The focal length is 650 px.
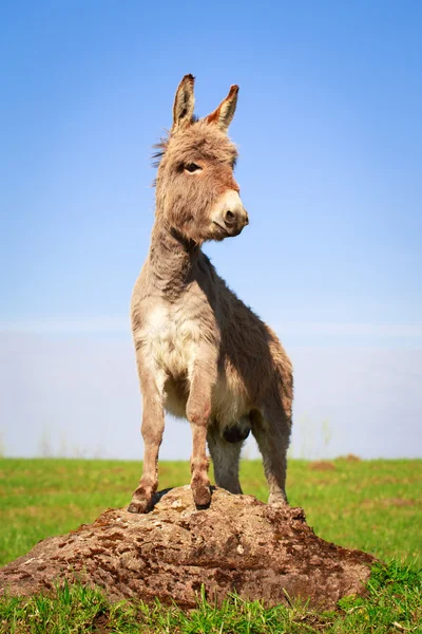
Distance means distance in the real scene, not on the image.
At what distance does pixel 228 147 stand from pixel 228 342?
2252 millimetres

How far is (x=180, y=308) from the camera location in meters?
6.15

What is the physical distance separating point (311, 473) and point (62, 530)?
830cm

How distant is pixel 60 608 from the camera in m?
4.54

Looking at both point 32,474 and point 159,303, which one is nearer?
point 159,303

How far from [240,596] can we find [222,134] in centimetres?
400

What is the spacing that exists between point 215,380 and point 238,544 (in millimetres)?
1506

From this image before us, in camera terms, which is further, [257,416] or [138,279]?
[257,416]

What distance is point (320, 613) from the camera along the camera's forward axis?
491cm

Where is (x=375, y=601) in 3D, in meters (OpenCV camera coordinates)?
(1.28, 2.21, 5.04)

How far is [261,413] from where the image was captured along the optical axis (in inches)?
304

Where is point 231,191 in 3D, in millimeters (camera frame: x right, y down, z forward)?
(177, -1074, 5566)

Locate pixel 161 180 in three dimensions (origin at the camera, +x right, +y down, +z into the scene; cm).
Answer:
(-47, -131, 623)

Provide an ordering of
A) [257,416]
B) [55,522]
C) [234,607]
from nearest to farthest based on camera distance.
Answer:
[234,607], [257,416], [55,522]

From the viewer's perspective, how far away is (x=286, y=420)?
802 cm

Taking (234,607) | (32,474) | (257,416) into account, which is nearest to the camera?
(234,607)

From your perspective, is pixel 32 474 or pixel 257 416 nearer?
pixel 257 416

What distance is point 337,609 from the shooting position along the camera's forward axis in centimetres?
500

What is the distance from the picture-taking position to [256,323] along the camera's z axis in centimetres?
807

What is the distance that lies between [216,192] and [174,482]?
12.3 meters

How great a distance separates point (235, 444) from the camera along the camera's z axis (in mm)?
7801

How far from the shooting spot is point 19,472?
18.6 metres

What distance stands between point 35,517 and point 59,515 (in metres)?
0.51
